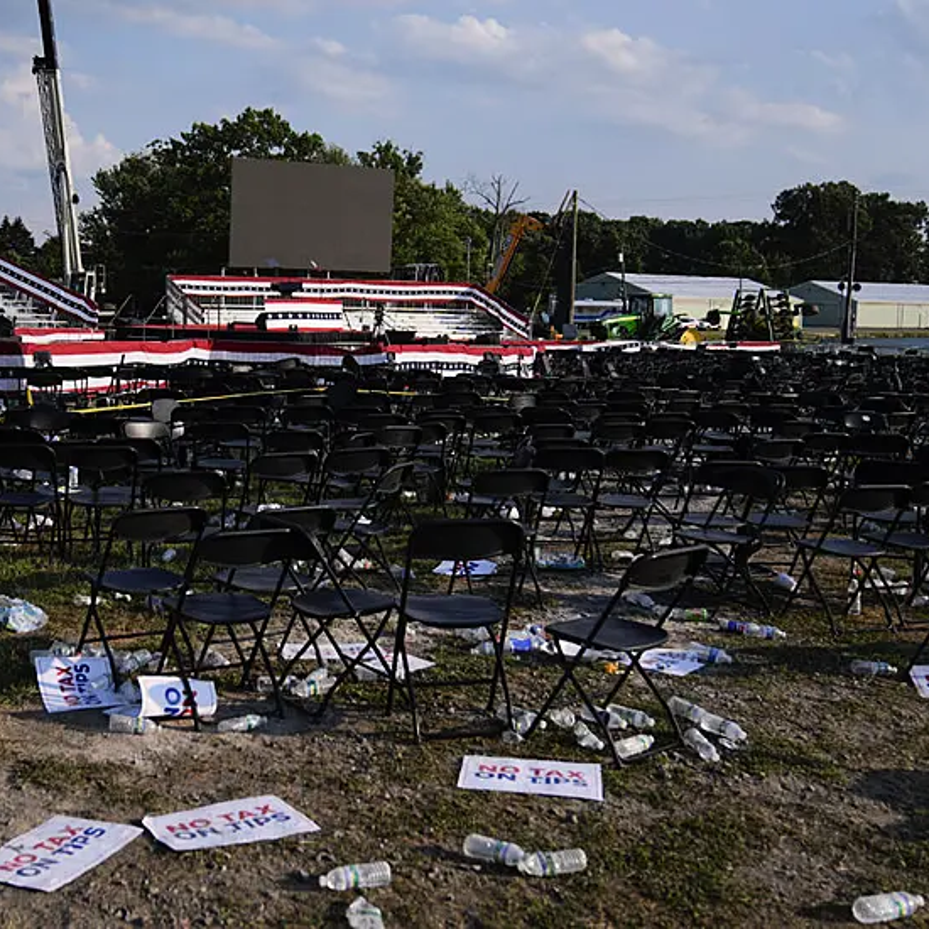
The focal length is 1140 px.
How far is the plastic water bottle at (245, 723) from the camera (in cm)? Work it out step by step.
Endpoints: (217, 730), (266, 719)
Real size ≈ 20.1 cm
Size in pixels = sqrt((266 - 217)^2 + (730 - 719)^2) = 50 px
Distance = focal length * real size / size in pixels = 1140 * 20.1 / 50 = 458.3 cm
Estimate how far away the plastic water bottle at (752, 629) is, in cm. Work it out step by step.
Endpoints: (717, 624), (786, 635)
Real size ≈ 36.7 cm
Size in pixels = sqrt((786 - 717)^2 + (635 - 624)^2) = 70 px
Distance = focal length * real size / size in pixels = 1140 * 36.7 / 70 = 597.7 cm
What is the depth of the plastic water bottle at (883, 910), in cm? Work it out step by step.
Endpoints: (851, 912), (924, 902)
Real size ≈ 20.8 cm
Size in pixels = sqrt((924 - 851)^2 + (912 - 902)^2) = 74 px
Distance = focal length * real size / size in pixels = 1140 * 20.8 / 74 = 320.4 cm
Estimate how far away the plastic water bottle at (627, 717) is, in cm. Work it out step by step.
Endpoints: (606, 712), (655, 722)
Real size ≈ 20.2 cm
Size in pixels = sqrt((655 - 606)^2 + (722 - 712)^2) = 50 px
Distance = focal length * real size / size in pixels = 1140 * 20.2 / 50 = 460.6 cm
